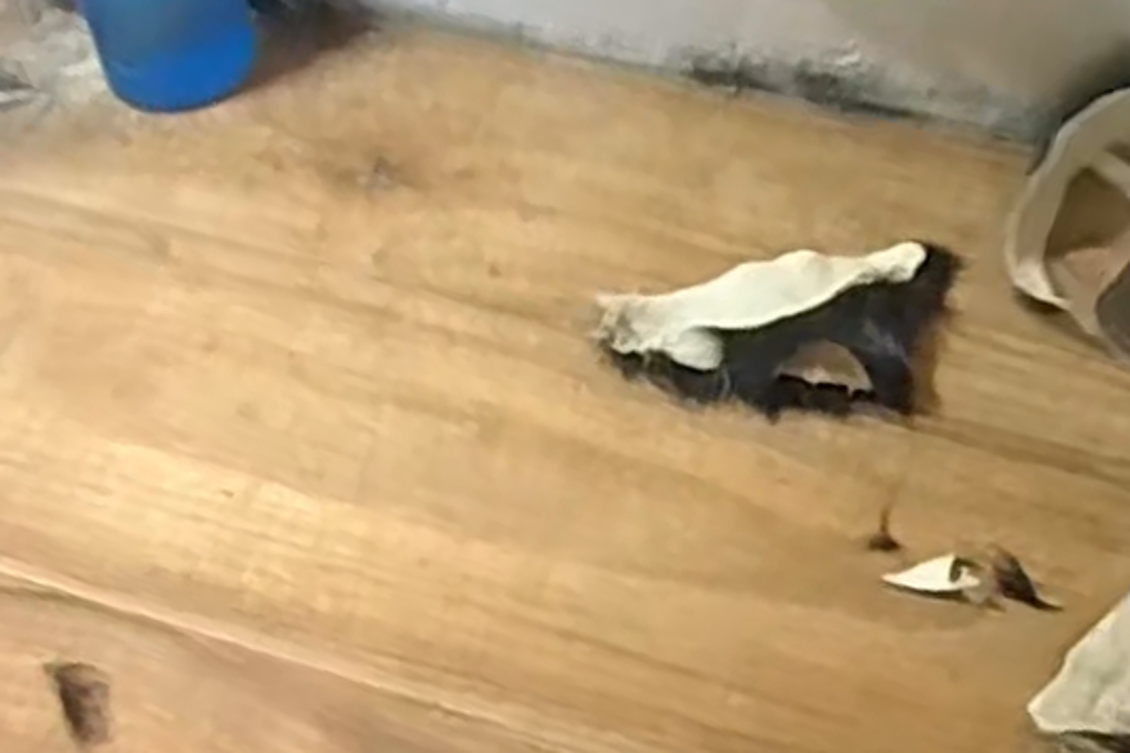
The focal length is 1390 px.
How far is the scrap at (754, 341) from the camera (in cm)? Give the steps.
Endpoints: (595, 332), (937, 325)
True span: about 14.7 cm
Span in the image = sqrt((937 - 595)^2 + (332 - 325)^2) = 342 px
Distance from the camera = focal length * true span / span in the image = 1390 * 14.7 / 342 = 59.7 cm
